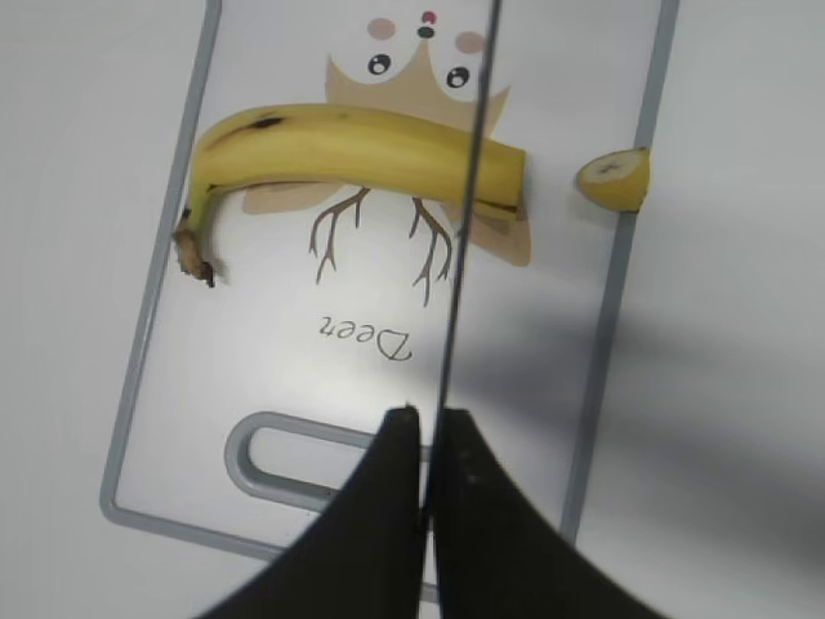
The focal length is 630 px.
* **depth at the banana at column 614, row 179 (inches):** 10.6
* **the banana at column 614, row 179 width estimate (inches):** 1.2
